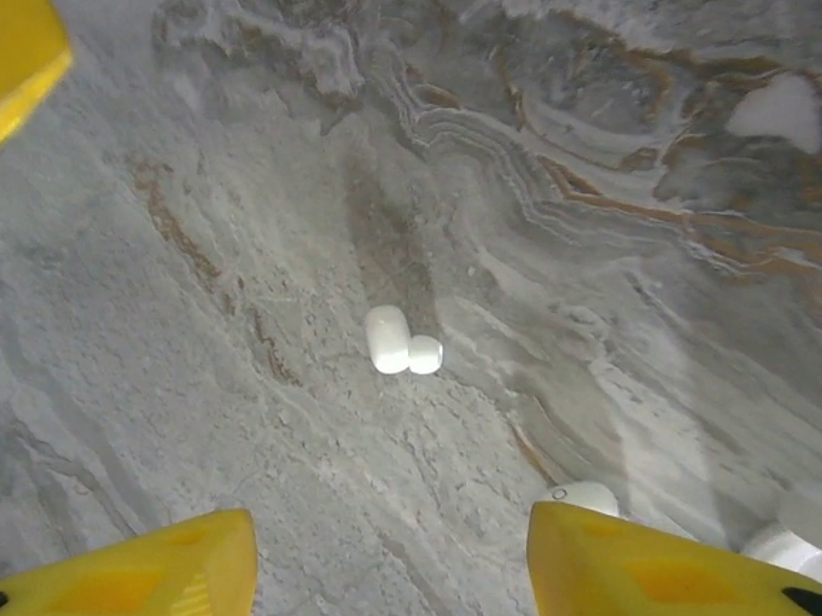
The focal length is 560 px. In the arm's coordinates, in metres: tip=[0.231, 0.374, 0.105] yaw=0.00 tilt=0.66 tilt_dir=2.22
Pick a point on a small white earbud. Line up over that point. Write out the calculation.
Small white earbud: pixel (401, 343)
Where the gripper would land: (509, 453)
Error right in the image ≈ -0.029 m
Error up in the image ≈ 0.034 m
Image right, in the arm's axes = (cos(yaw), sin(yaw)) = (cos(0.00), sin(0.00)) = (1.000, 0.000)
Image up, in the arm's axes = (-sin(yaw), cos(yaw)) = (0.000, 1.000)
Move = error right × image right + error up × image up = -0.029 × (1.000, 0.000) + 0.034 × (0.000, 1.000) = (-0.029, 0.034) m
New position = tip + move = (0.231, 0.374) + (-0.029, 0.034) = (0.202, 0.408) m
Length of the move = √((-0.029)² + 0.034²) = 0.045 m
Lined up before the move (within 0.02 m)? 0.045 ≥ 0.02, so no
